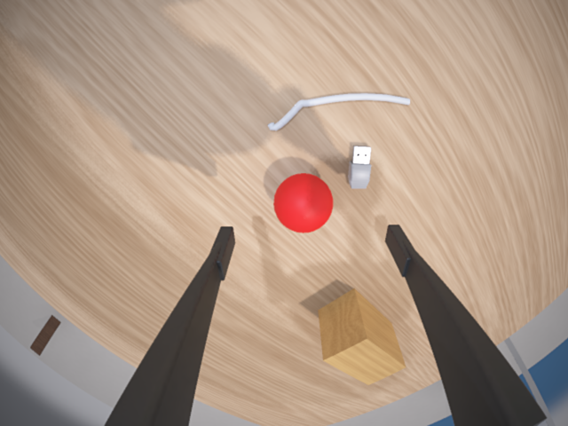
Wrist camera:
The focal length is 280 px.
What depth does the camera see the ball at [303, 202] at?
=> 6.4 inches
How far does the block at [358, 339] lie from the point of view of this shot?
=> 7.8 inches
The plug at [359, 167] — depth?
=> 7.2 inches
